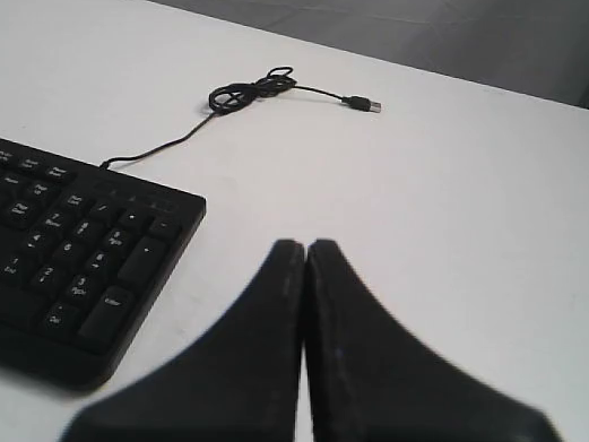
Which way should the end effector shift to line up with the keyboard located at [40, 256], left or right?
left
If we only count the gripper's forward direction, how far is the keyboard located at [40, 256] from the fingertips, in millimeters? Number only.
154
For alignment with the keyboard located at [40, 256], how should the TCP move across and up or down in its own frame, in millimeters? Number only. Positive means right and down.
[-133, 78]
